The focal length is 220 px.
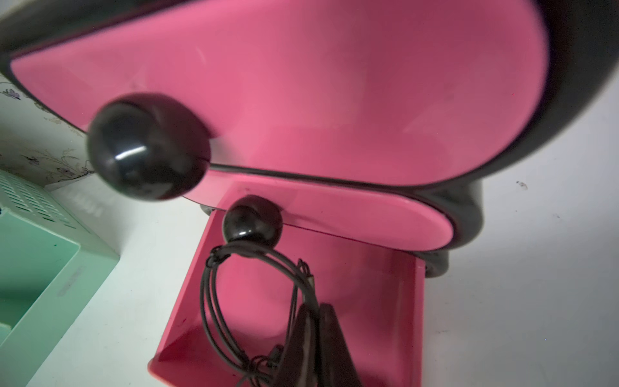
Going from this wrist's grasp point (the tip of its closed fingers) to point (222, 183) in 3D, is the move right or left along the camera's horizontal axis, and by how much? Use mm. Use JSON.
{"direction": "left", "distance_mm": 45}

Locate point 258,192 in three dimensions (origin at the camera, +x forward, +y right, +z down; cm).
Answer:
(10.6, -2.5, 0.0)

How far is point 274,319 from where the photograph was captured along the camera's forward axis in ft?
0.57

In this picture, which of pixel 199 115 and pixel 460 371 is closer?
pixel 199 115

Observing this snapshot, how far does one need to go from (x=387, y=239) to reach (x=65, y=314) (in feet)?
1.12

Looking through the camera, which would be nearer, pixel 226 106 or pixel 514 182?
pixel 226 106

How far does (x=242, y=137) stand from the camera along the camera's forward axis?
67mm

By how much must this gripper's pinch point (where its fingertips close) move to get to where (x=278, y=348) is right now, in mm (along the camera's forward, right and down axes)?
(68, -25, 59)

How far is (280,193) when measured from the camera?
0.10 meters

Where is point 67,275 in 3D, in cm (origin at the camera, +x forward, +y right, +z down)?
(22.6, -25.4, 8.1)

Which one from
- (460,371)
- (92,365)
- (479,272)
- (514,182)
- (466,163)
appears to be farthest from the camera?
(92,365)

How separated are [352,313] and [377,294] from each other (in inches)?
0.89

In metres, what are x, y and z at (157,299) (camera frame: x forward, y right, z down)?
(0.222, -0.158, 0.103)

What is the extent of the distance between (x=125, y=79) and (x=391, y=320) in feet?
0.59

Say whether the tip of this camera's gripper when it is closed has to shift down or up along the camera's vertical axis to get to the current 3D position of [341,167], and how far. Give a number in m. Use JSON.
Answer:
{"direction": "up", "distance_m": 0.058}

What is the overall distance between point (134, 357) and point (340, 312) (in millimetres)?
197

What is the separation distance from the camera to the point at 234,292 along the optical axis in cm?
18.9

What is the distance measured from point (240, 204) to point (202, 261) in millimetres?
112

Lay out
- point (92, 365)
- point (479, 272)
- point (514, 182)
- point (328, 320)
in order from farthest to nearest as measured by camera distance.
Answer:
point (92, 365) → point (514, 182) → point (479, 272) → point (328, 320)

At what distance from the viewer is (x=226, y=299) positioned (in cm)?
18.8

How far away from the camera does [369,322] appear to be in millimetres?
154

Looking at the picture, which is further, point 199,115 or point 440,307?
point 440,307

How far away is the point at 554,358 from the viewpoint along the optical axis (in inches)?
4.89

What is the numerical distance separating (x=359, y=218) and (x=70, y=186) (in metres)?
0.54

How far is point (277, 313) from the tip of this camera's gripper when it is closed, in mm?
92

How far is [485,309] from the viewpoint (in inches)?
5.65

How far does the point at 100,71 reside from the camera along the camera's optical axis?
0.06 m
